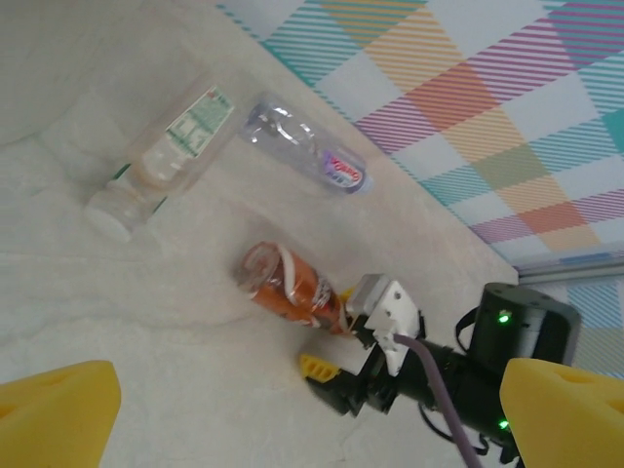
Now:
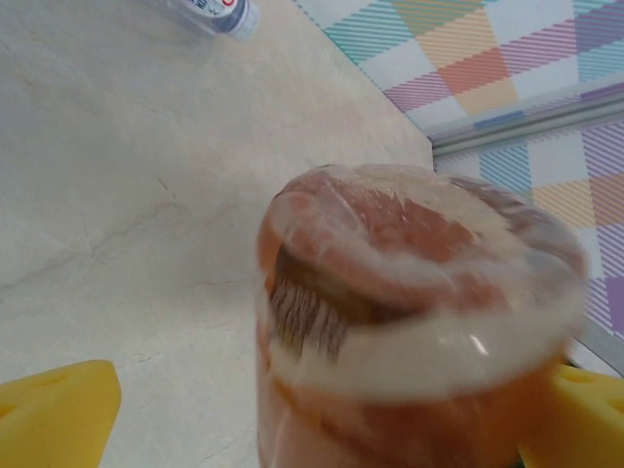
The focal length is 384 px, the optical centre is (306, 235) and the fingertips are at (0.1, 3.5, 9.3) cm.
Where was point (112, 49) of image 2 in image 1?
[287, 202]
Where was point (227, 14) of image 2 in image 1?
[354, 185]
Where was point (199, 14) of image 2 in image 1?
[337, 185]
